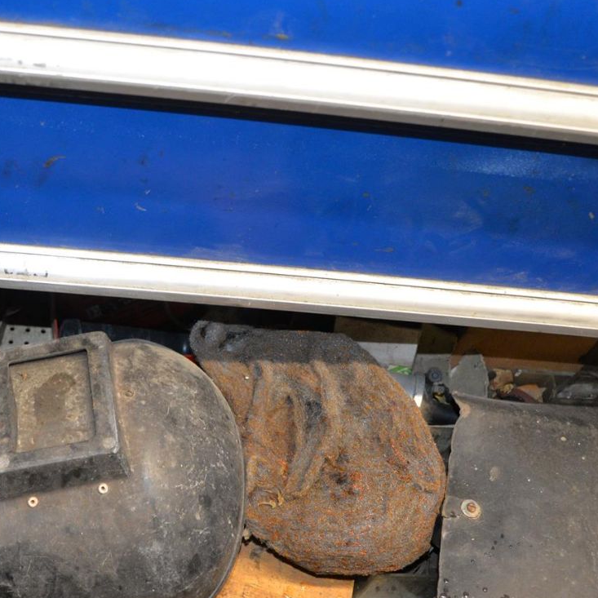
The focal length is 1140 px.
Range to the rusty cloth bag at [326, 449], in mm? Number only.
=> 727
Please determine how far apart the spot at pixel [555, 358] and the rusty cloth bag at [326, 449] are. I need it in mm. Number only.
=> 237
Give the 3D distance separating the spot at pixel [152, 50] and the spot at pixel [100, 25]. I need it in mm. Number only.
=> 28
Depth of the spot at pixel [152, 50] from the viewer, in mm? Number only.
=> 551
